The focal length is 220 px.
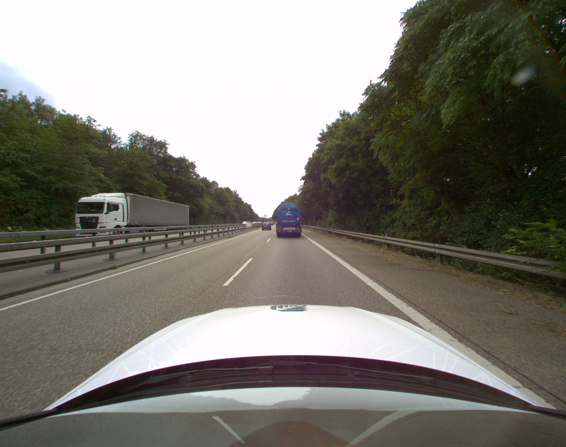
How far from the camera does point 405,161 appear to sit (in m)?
11.6

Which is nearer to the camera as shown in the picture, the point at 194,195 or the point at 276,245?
the point at 276,245

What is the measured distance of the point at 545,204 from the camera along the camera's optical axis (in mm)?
6623

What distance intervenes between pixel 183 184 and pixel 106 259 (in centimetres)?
4407

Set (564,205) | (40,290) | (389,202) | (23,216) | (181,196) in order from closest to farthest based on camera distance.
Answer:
(40,290) < (564,205) < (389,202) < (23,216) < (181,196)

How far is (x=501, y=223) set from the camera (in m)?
7.41

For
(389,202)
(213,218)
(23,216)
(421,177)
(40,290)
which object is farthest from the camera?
(213,218)

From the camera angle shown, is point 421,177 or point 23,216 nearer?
point 421,177

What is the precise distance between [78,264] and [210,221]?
67.3 m

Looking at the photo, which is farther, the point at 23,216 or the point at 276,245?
the point at 23,216

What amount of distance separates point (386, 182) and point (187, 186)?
42861mm

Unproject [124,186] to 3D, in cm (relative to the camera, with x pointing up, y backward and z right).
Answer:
(569, -3519, -2486)

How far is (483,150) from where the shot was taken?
859cm

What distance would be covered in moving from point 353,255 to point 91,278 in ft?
30.6

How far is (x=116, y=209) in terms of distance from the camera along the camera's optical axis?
63.7 ft

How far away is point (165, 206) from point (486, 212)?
29.3 meters

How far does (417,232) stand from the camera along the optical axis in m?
12.2

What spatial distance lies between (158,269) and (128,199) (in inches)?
702

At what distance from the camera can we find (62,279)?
617 centimetres

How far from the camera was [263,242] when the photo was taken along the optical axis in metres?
17.1

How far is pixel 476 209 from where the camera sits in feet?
31.2

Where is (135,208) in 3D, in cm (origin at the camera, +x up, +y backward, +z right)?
(143, -2187, -1443)

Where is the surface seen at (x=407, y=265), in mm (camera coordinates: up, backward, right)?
(-1416, -7597, 4287)
